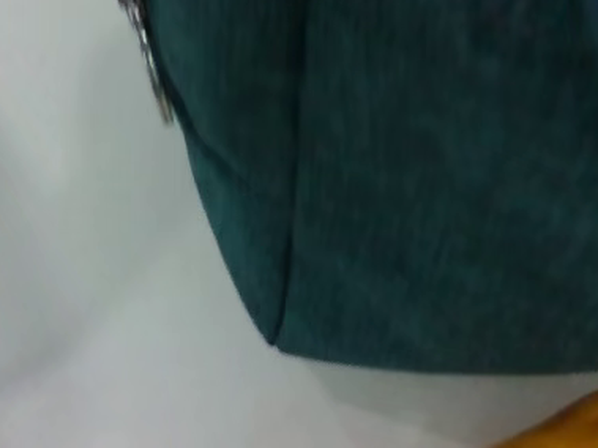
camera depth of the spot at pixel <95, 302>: 28.3cm
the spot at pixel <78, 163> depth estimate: 30.2cm
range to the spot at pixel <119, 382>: 27.3cm
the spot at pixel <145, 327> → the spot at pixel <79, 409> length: 3.0cm
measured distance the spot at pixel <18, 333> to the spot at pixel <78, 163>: 5.7cm
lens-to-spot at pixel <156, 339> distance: 27.6cm
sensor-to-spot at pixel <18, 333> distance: 28.5cm
